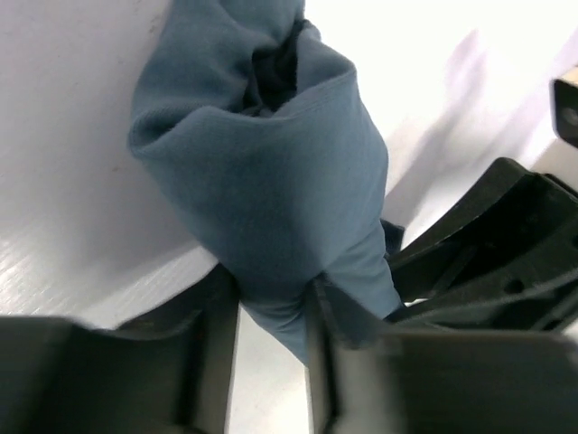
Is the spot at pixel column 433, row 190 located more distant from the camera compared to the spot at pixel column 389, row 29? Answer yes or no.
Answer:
Yes.
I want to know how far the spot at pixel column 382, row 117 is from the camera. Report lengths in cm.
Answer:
20.2 cm.
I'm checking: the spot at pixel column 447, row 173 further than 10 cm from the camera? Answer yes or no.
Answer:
Yes.
